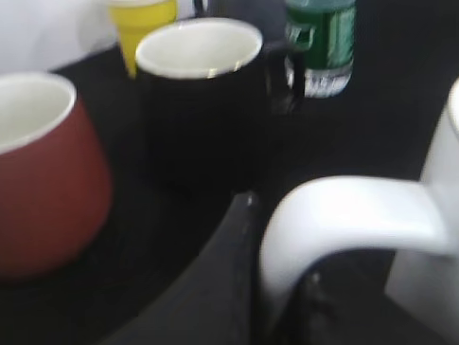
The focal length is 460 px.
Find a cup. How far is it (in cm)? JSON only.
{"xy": [35, 186], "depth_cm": 22.9}
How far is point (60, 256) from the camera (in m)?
0.248
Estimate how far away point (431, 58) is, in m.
0.453
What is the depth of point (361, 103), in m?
0.388
